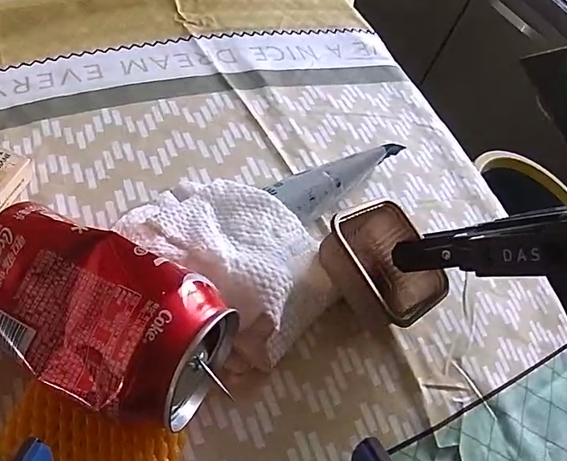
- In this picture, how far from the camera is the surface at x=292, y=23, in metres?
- about 0.448 m
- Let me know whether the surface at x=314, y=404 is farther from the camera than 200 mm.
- yes
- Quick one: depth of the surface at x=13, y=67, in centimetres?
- about 32.6 cm
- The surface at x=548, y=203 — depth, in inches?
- about 22.1 in
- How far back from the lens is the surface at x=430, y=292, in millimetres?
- about 277 mm
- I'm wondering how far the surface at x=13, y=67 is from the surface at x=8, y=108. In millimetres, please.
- about 50 mm
